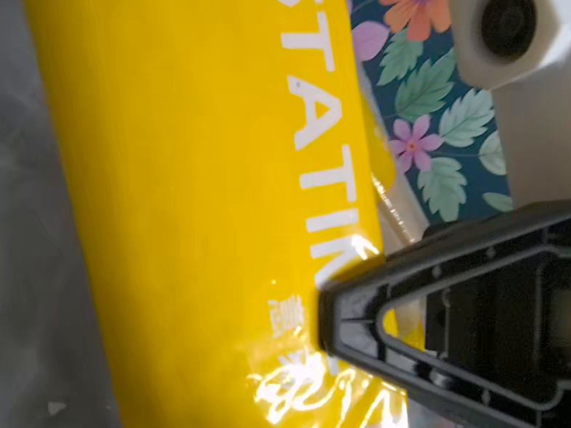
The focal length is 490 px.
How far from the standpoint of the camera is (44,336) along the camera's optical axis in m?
0.147

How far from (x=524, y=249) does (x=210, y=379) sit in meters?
0.087

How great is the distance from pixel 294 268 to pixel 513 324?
0.069 meters

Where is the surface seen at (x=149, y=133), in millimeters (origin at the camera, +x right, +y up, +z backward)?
(-31, 16, -111)

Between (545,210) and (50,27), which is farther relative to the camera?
(545,210)

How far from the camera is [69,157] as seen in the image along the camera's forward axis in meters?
0.114

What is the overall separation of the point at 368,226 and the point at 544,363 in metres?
0.060

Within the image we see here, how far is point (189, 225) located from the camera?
0.112 meters

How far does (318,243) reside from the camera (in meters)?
0.123

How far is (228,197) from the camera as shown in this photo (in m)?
0.115

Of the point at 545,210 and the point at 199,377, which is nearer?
the point at 199,377

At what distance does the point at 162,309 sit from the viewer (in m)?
0.109

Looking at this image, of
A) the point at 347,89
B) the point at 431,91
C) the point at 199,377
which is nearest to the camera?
the point at 199,377

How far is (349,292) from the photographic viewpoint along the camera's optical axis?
0.394 ft

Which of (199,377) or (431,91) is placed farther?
(431,91)

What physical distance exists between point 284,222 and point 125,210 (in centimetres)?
3.8

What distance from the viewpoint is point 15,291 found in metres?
0.144

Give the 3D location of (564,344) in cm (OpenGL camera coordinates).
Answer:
(7.4, -3.4, -13.5)

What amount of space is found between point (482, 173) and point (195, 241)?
0.524m

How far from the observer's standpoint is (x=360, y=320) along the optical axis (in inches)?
4.76

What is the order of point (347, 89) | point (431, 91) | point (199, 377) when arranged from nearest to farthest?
point (199, 377), point (347, 89), point (431, 91)

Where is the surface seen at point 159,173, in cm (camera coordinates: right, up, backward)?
(-2.9, 0.8, -11.1)
